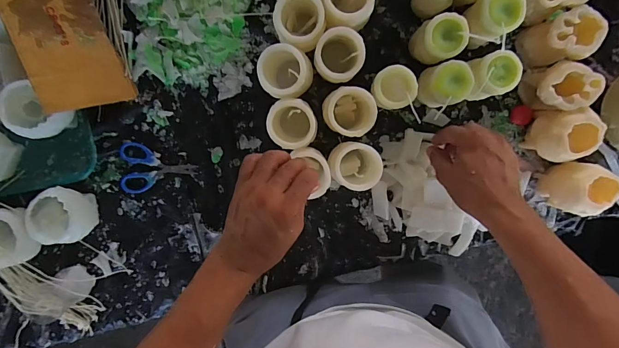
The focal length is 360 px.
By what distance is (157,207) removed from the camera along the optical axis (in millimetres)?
570

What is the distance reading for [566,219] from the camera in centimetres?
60.0

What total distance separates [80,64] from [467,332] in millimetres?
629

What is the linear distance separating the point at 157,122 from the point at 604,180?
640mm

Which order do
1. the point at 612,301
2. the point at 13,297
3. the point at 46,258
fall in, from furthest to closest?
the point at 46,258 > the point at 13,297 > the point at 612,301

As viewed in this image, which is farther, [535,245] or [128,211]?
[128,211]

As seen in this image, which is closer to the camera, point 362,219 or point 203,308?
point 203,308

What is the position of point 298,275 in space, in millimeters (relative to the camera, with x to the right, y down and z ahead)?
(-18, 164, 589)

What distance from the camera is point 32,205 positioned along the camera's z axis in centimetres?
50.2

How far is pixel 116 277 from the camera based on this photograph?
1.906 ft

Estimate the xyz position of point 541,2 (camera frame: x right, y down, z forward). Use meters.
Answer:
(0.299, -0.221, 0.468)

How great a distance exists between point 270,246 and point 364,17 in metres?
0.29

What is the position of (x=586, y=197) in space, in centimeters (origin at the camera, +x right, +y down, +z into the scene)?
(37.6, 3.2, 49.2)

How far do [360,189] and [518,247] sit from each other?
0.18 metres

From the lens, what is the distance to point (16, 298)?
20.24 inches

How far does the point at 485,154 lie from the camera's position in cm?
40.4

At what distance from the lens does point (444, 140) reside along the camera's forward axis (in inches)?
18.88

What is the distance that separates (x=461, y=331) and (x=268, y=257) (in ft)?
0.93

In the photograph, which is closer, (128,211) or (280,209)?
(280,209)

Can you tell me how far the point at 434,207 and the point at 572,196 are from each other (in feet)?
0.61

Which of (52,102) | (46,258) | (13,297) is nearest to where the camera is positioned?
(52,102)

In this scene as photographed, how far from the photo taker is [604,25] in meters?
0.47

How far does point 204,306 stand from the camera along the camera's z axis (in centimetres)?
35.7
